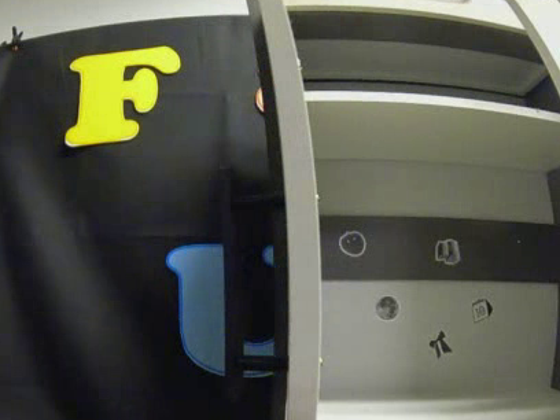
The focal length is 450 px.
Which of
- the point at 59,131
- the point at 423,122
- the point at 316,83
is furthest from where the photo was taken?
the point at 59,131

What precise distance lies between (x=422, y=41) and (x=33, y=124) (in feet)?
2.958

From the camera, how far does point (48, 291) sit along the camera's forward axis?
0.873 m

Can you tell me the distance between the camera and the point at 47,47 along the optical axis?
3.450ft

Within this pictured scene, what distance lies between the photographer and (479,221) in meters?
0.742

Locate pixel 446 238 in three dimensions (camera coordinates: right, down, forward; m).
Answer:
(0.293, 0.037, 0.736)

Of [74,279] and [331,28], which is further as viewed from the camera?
[74,279]

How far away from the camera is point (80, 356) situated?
843 mm

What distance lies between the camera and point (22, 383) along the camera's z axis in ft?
2.636

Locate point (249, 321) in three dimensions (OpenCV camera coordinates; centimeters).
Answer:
(-6.3, 26.8, 90.1)

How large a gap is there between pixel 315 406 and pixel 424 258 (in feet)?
1.911

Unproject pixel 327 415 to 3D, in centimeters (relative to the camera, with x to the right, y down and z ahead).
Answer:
(7.8, 30.9, 54.0)

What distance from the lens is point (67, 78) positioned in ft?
3.369

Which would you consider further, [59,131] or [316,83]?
[59,131]

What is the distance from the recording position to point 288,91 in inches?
9.24

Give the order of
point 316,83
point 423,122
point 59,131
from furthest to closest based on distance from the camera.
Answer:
point 59,131
point 316,83
point 423,122

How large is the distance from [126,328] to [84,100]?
658mm

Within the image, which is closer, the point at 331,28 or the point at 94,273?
the point at 331,28

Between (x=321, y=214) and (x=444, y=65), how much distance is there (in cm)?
39.8

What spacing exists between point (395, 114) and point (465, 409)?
485 mm

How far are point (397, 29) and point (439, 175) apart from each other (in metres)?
0.296

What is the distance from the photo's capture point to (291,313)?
20.7 centimetres

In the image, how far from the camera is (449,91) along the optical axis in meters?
0.804
